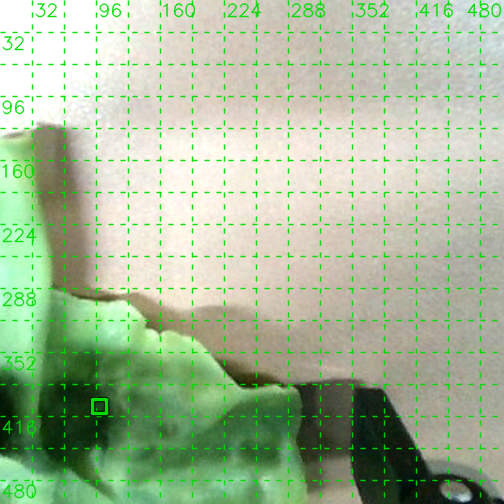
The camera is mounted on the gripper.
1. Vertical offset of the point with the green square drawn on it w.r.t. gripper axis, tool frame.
up by 0.5 in
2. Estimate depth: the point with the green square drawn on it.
approx. 5.7 in
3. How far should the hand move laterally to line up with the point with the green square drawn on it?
left by 0.7 in
